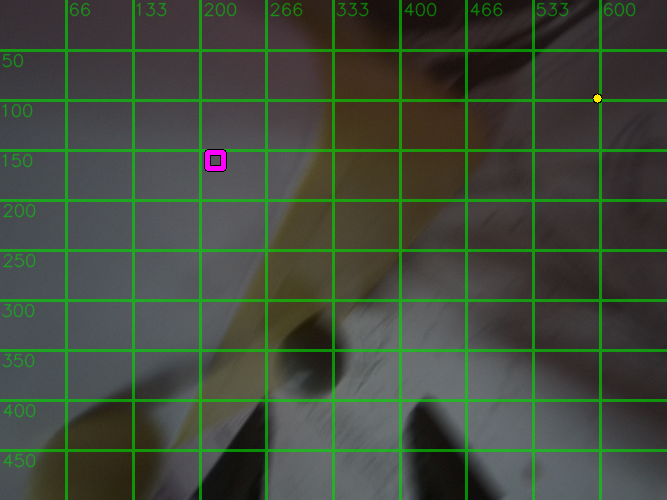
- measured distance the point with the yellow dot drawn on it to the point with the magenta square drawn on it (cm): 10
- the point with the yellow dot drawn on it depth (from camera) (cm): 8
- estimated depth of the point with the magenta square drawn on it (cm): 5
